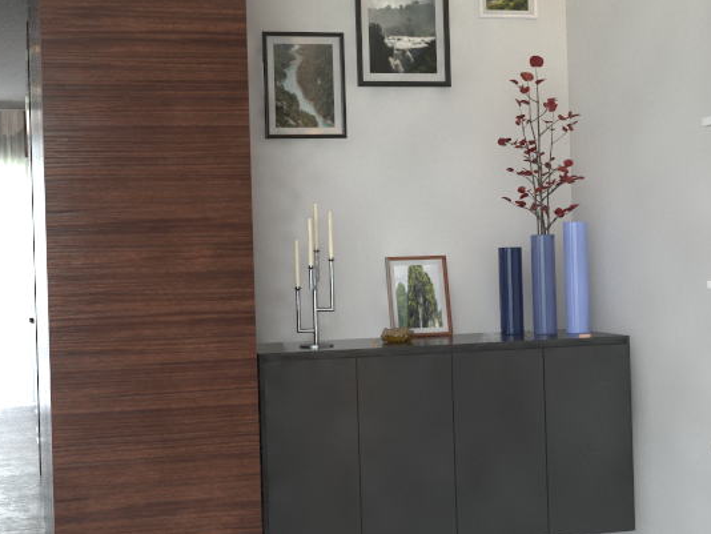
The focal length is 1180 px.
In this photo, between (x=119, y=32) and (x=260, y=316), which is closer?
(x=119, y=32)

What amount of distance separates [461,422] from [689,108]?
1080 millimetres

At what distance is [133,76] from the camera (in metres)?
3.11

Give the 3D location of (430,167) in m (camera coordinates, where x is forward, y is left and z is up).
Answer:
(3.80, -0.24, 0.32)

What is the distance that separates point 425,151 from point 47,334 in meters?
1.34

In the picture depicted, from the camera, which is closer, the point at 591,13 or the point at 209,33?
the point at 209,33

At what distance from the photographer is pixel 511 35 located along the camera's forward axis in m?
3.88

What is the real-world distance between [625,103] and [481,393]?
98 cm

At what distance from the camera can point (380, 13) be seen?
375cm

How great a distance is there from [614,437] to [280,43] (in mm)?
1574

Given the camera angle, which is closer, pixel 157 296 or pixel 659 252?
pixel 157 296

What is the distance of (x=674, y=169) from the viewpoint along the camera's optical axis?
3326mm

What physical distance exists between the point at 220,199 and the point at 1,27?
13.3ft

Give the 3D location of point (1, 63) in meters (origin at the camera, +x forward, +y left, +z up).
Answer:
(7.86, 2.40, 1.38)

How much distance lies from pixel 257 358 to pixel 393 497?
0.55 metres

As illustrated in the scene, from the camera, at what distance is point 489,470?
3432mm

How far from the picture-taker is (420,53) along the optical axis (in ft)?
12.4

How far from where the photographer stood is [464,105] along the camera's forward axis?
12.6ft

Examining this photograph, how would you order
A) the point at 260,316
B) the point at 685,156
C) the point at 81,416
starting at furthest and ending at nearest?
the point at 260,316 → the point at 685,156 → the point at 81,416

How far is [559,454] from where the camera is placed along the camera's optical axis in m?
3.49

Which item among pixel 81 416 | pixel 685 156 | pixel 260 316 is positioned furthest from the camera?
pixel 260 316

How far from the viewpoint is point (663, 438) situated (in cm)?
343

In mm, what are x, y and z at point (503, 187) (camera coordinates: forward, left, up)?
(3873, -485, 262)
